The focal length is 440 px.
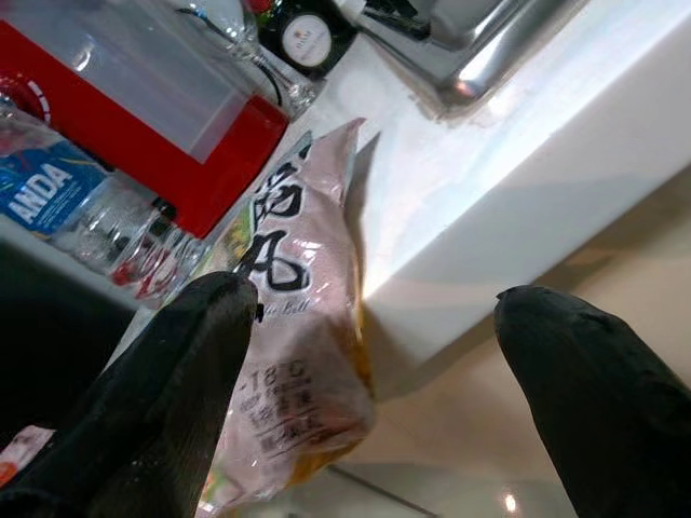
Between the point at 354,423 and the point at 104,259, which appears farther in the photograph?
the point at 104,259

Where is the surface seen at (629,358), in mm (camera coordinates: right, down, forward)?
(44, 17, 67)

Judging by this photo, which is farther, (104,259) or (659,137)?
(104,259)

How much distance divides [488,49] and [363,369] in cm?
10.9

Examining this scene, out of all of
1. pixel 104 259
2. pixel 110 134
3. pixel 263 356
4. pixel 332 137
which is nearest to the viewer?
pixel 263 356

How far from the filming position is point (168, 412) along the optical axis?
6.1 centimetres

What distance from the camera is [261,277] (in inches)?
5.60

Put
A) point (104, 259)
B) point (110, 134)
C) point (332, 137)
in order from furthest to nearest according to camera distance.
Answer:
1. point (110, 134)
2. point (104, 259)
3. point (332, 137)

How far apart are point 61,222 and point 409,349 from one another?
0.775ft

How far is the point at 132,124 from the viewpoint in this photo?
1.458ft

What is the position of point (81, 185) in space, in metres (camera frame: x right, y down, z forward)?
(-0.166, -0.043, 0.274)

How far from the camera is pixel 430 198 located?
5.40 inches

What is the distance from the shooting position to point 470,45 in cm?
14.8

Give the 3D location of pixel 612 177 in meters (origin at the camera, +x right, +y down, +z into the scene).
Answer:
(0.068, -0.019, 0.110)

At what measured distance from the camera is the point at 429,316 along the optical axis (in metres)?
0.136

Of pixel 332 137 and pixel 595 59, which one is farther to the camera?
pixel 332 137

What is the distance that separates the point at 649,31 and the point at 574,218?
0.046 metres

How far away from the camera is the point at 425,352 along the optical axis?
5.74 inches

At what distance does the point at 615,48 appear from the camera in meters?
0.106

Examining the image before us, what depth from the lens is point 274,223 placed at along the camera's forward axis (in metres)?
0.156

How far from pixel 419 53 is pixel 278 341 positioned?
130mm

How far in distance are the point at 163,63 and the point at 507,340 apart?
0.462 m

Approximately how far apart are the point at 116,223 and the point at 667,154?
0.286 m
